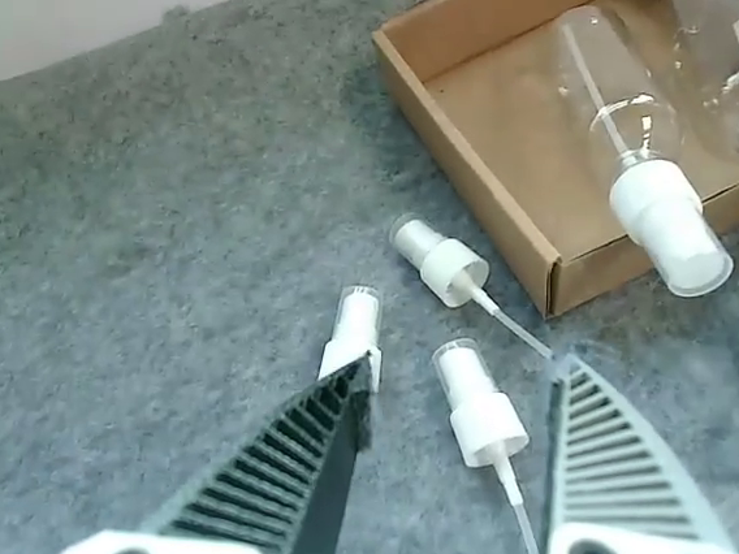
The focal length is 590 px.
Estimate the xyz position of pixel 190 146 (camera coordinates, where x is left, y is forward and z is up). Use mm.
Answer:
(103, 343, 75)

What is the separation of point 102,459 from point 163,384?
0.121 ft

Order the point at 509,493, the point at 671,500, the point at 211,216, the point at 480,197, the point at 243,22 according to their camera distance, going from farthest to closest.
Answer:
the point at 243,22, the point at 211,216, the point at 480,197, the point at 509,493, the point at 671,500

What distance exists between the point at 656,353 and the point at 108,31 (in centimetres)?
40.3

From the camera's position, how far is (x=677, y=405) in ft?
0.666

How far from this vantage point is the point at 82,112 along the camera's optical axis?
383 millimetres

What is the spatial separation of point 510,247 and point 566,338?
0.136ft

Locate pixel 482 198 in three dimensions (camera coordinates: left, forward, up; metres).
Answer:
(-0.046, 0.239, 0.032)

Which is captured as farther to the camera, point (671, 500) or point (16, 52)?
point (16, 52)

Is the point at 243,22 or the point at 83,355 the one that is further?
the point at 243,22

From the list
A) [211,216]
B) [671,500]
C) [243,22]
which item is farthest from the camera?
[243,22]

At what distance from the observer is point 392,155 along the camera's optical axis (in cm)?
30.5

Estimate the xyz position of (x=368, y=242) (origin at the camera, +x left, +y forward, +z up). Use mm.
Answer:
(0, 275, 16)

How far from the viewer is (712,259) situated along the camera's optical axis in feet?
0.572

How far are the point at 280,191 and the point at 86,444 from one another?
14.7 centimetres

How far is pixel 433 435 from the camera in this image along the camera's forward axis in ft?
0.713

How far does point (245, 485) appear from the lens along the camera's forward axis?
0.315 feet

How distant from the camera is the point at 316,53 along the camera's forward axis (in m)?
0.369

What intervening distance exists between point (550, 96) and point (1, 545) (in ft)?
1.029

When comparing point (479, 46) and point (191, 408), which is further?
point (479, 46)

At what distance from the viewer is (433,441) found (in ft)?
0.709

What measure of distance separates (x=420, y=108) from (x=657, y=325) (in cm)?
13.8

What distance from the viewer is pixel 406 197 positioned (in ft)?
0.940
